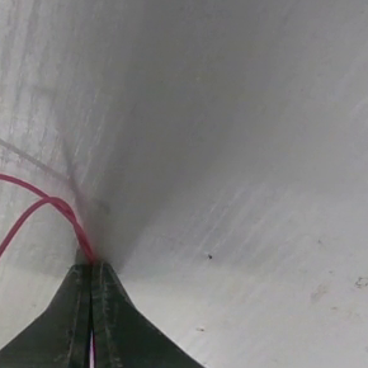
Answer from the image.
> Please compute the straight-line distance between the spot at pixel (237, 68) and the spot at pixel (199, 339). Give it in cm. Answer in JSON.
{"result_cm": 10}
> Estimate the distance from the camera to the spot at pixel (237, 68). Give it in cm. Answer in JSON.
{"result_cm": 10}
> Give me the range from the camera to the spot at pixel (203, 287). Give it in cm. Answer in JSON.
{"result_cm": 15}
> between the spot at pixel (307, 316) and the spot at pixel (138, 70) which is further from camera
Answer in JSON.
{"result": "spot at pixel (307, 316)"}
